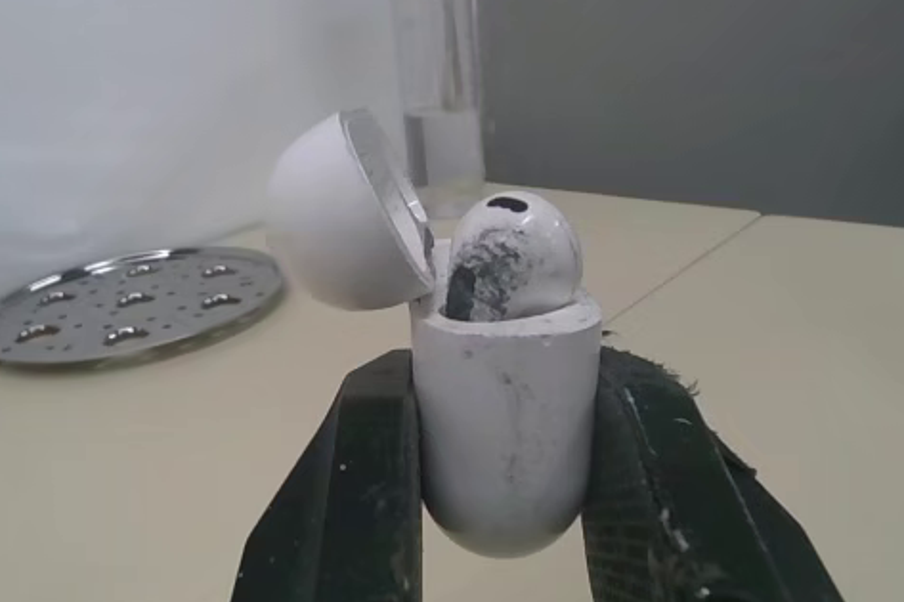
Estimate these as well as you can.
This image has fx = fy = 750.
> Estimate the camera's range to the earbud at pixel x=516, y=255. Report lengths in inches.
Approx. 3.0 in.
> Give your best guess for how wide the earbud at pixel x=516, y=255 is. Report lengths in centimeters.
Approx. 1.3 cm.
